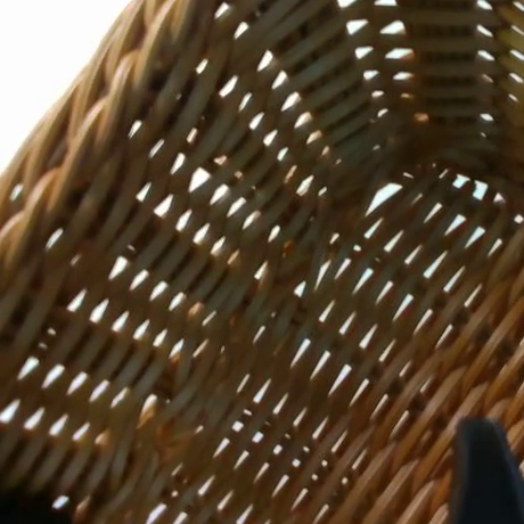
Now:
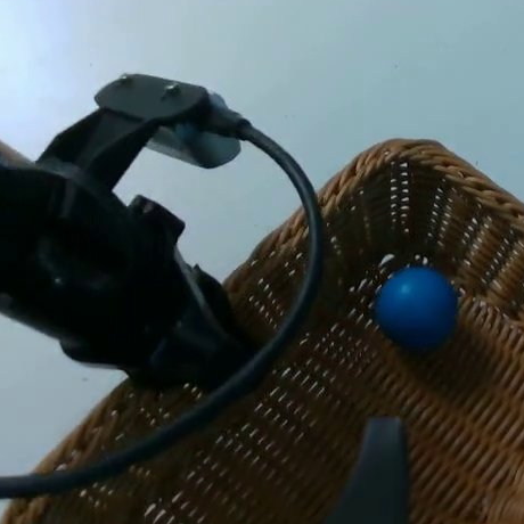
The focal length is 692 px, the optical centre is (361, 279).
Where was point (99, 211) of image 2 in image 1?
moved
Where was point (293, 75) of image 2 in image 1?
out of view
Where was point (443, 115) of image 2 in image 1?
out of view
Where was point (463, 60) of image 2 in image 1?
out of view
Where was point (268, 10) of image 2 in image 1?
out of view
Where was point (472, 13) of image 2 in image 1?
out of view
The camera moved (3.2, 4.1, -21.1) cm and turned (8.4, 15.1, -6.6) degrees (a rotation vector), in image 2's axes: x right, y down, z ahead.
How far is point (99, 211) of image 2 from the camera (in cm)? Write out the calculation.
In image 1: it moved, so can't triangulate
Estimated depth ≈ 26.4 cm
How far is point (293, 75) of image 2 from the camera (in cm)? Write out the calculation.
In image 1: out of view, so can't triangulate
Estimated depth ≈ 52.2 cm
